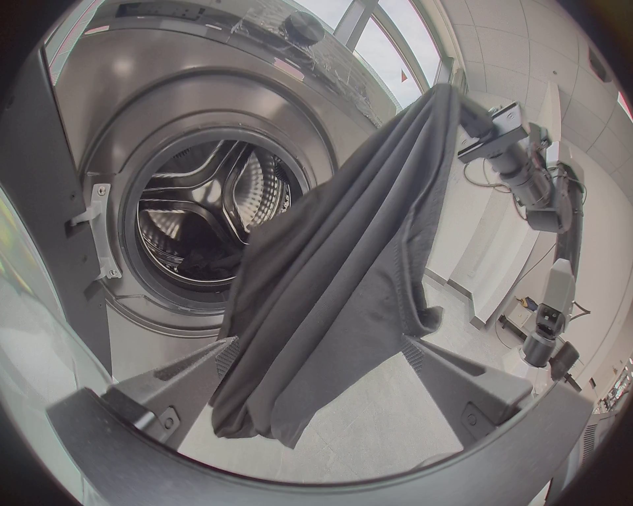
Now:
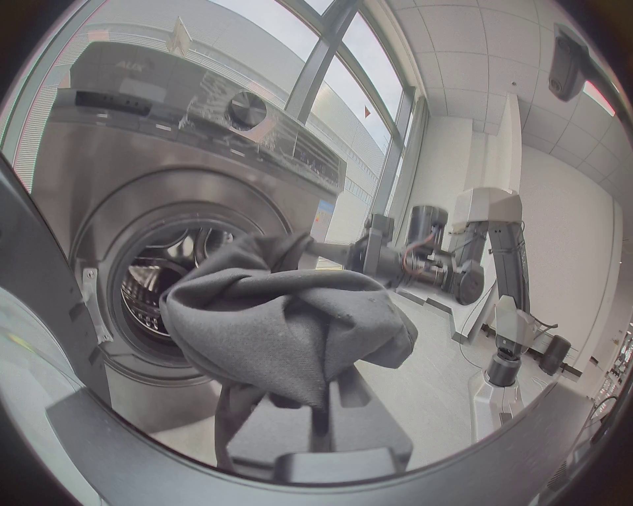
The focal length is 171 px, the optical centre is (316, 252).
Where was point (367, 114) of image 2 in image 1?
[403, 78]
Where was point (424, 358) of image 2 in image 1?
[442, 336]
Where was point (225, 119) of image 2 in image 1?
[280, 32]
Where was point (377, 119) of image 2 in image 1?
[413, 85]
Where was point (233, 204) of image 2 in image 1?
[281, 121]
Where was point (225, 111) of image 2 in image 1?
[281, 25]
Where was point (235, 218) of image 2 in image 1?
[281, 138]
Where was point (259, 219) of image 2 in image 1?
[307, 145]
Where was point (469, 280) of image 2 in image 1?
moved
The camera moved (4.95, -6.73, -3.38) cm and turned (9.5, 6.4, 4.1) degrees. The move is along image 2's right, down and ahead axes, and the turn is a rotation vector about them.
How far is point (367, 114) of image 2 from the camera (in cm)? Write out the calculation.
Same point in image 1: (403, 78)
Lens distortion: too large to triangulate
Estimated depth ≈ 136.3 cm
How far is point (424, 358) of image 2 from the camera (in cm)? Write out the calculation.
Same point in image 1: (442, 336)
Lens distortion: too large to triangulate
Estimated depth ≈ 97.1 cm
